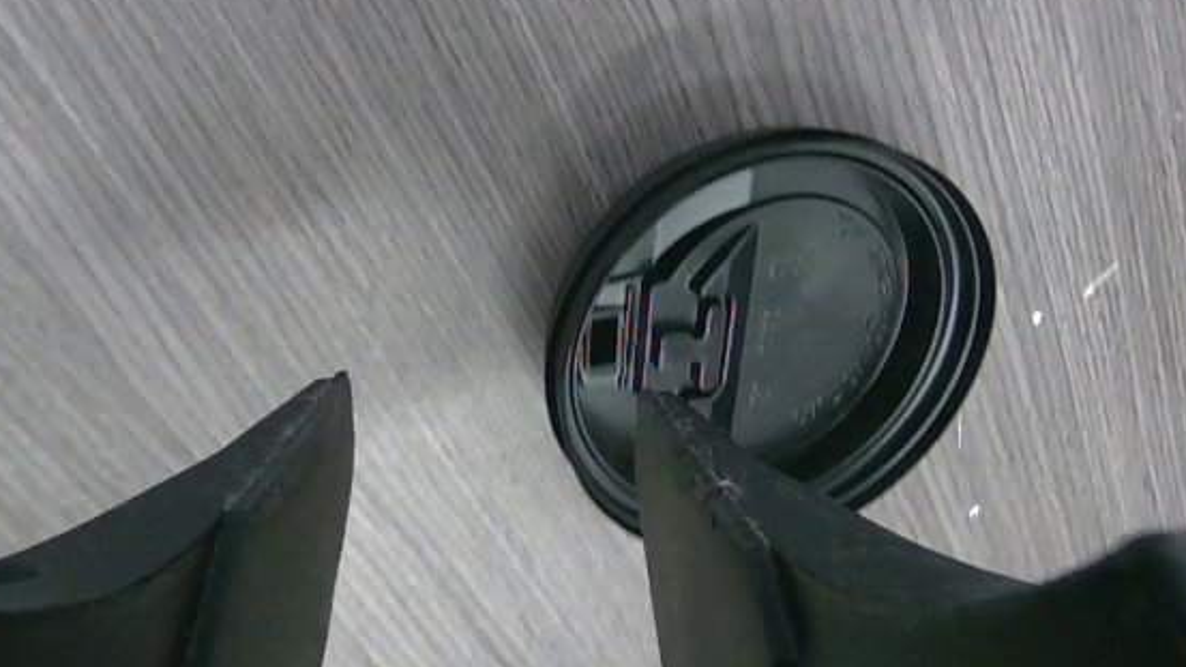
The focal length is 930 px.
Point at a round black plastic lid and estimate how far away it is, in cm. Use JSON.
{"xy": [775, 292], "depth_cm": 19.3}
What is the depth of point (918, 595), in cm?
6.8
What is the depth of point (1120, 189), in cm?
21.4
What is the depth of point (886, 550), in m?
0.08
